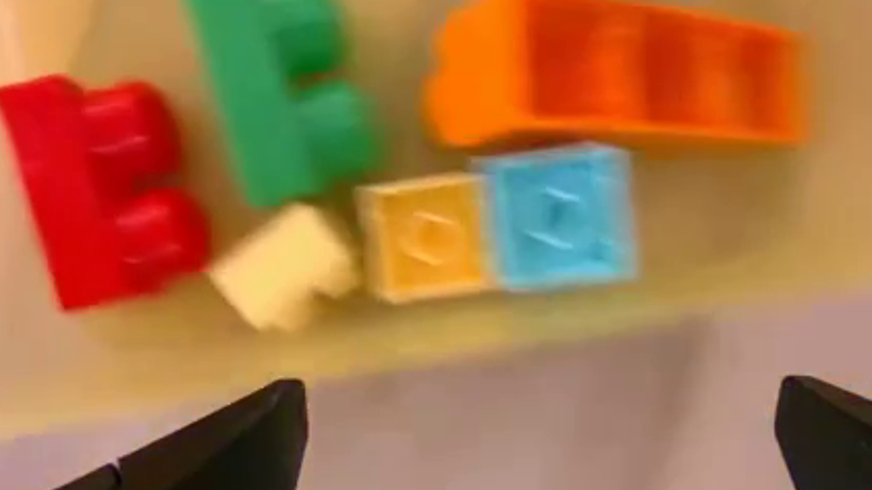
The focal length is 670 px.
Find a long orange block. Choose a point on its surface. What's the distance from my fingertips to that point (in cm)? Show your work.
Where the fingertips would meet: pixel (547, 404), depth ≈ 11.0 cm
Long orange block: pixel (615, 67), depth ≈ 16.7 cm
Forward = object depth − fingertip depth = 16.7 − 11.0 = 5.7 cm
Right of the fingertips ≈ 2.2 cm
Down from the fingertips ≈ -7.3 cm
Distance = √(forward² + right² + down²) = √(5.7² + 2.2² + (-7.3)²) = 9.5 cm
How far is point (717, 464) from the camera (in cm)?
21.6
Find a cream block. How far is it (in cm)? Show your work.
Position in the image: (283, 264)
Opposite edges: (239, 312), (343, 229)
Size in pixels = √((343 − 239)² + (312 − 229)²) = 133 px
Physical size ≈ 3.6 cm
Depth = focal length × physical size ÷ size in pixels = 670 × 3.6 ÷ 133 = 18.1 cm
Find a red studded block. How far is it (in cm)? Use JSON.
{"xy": [100, 187], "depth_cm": 18.6}
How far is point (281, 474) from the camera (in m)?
0.096
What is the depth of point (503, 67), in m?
0.155
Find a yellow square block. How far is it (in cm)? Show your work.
Position in the image: (424, 237)
Opposite edges: (418, 179), (435, 298)
Size in pixels = √((435 − 418)² + (298 − 179)²) = 120 px
Physical size ≈ 3.2 cm
Depth = focal length × physical size ÷ size in pixels = 670 × 3.2 ÷ 120 = 17.9 cm
